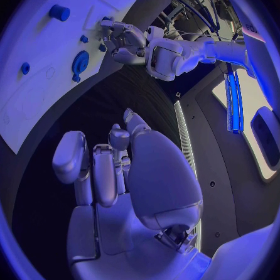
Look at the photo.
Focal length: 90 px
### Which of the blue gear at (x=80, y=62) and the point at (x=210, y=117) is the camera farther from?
point at (x=210, y=117)

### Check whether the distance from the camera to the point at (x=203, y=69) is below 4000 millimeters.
yes

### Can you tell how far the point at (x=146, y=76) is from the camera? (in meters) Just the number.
2.09

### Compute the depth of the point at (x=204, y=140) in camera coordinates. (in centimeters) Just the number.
140

